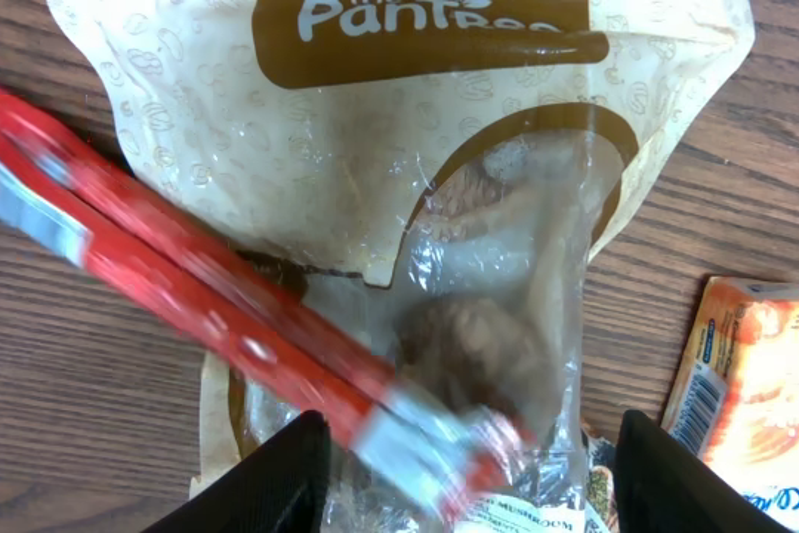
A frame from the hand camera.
Is the gripper horizontally offset to the right of the red-edged packet at (x=261, y=356)?
Answer:
Yes
which way does the beige pouch at (x=423, y=194) need to move to get to the red-edged packet at (x=261, y=356)? left or right?
Answer:
Left
in the photo, does the beige pouch at (x=423, y=194) have to go down or up to get to the red-edged packet at (x=261, y=356)?
Answer:
Down
